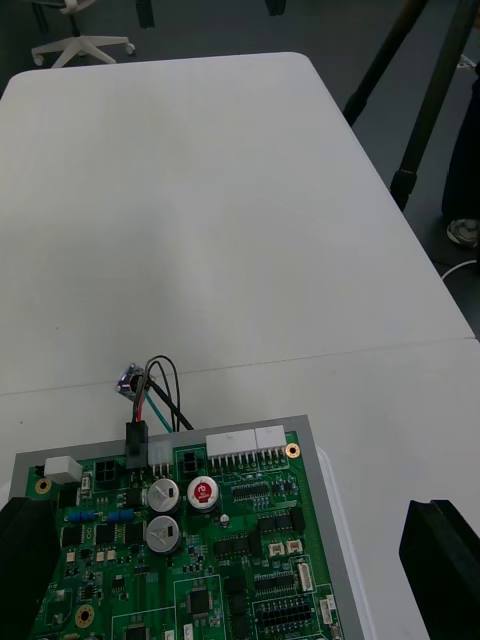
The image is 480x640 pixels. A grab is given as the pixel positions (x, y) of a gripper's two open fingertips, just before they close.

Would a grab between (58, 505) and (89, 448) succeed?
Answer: Yes

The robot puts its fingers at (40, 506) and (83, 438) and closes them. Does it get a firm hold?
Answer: Yes

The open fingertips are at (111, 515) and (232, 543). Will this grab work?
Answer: Yes

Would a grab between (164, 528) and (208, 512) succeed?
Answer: No

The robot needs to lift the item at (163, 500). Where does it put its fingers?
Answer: [[137, 564], [228, 473]]

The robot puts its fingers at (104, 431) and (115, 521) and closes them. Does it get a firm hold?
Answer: Yes

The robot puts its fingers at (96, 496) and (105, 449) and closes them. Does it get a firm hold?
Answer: Yes

